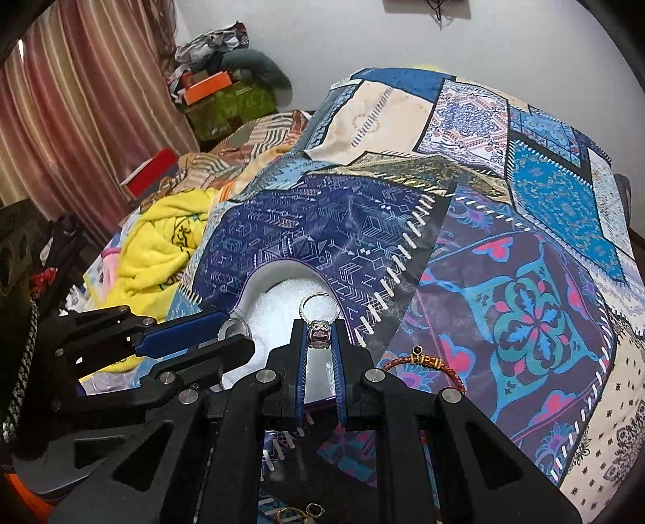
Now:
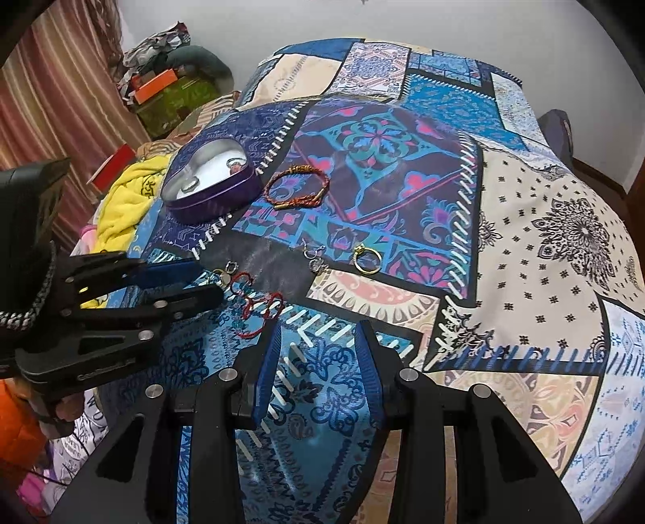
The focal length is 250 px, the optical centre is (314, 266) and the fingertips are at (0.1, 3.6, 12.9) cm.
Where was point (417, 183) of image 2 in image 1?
[554, 406]
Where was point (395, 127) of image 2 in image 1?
[551, 298]
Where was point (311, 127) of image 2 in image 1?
[447, 270]
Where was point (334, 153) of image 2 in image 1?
[478, 342]
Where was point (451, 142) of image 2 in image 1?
[595, 328]
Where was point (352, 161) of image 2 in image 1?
[498, 362]
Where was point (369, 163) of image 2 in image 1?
[516, 368]
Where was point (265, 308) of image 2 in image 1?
out of view
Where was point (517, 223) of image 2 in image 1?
[607, 436]
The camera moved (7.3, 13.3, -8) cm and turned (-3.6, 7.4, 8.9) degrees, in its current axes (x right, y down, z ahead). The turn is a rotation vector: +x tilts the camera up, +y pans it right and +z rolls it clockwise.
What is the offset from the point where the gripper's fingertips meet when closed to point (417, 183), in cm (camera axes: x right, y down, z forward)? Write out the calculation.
Same point in image 1: (554, 406)
Lens distortion: too large to triangulate
Depth by eye ≈ 19.2 cm
Right of the camera ≈ 8.8 cm
Down from the camera ≈ -7.1 cm
From the fingertips = (right, down, depth) - fingertips = (8.8, -7.1, 19.2) - (0.1, 3.6, 12.9) = (8.7, -10.7, 6.3) cm
Between the fingers? no
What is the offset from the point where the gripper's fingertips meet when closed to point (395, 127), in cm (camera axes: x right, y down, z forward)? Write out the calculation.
Same point in image 1: (551, 298)
Lens distortion: too large to triangulate
Depth by eye ≈ 22.0 cm
Right of the camera ≈ 8.4 cm
Down from the camera ≈ -14.5 cm
From the fingertips = (right, down, depth) - fingertips = (8.4, -14.5, 22.0) - (0.1, 3.6, 12.9) = (8.3, -18.1, 9.1) cm
Between the fingers? no
